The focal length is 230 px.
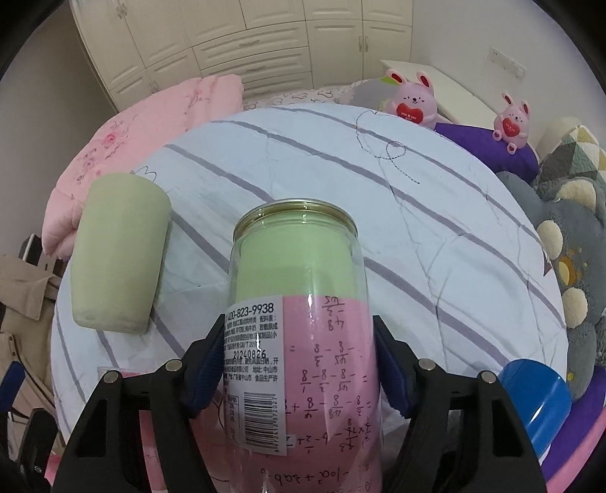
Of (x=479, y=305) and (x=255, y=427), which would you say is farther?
(x=479, y=305)

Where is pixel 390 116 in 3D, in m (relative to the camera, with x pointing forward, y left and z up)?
(0.220, -0.108, 0.167)

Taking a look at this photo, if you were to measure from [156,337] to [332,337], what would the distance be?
5.31 inches

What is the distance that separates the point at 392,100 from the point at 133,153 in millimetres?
768

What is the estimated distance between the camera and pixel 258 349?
0.232 ft

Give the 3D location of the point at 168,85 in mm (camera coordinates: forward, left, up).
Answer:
(1149, 947, 1282)

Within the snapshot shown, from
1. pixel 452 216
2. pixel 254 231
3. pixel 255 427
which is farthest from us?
pixel 452 216

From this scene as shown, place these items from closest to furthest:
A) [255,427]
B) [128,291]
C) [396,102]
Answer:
1. [255,427]
2. [128,291]
3. [396,102]

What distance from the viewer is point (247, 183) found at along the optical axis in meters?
0.191

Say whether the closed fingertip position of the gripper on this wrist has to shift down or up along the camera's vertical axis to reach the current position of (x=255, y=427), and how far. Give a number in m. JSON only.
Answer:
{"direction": "down", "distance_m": 0.017}

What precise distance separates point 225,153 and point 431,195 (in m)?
0.199

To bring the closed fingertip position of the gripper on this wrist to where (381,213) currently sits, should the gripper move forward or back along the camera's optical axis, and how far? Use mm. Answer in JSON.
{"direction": "forward", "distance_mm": 32}

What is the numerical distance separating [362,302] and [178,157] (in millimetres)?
255

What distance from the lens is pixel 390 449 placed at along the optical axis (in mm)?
92

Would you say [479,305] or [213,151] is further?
[213,151]

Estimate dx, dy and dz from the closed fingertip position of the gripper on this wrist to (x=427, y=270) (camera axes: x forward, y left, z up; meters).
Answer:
(0.008, -0.085, 0.029)

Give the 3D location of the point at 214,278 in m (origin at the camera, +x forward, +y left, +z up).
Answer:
(0.154, 0.058, -0.013)

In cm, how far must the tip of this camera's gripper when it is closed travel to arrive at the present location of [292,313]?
5.9

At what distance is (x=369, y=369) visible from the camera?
7.5 centimetres

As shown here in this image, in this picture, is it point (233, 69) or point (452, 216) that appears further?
point (233, 69)

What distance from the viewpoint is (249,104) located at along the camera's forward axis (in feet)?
3.709

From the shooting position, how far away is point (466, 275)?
5.16 inches

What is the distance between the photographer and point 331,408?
0.202 feet

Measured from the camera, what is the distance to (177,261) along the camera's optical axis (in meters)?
0.164

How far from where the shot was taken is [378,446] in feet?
0.207

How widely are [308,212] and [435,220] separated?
11.5cm

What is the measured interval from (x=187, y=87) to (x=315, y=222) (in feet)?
4.227
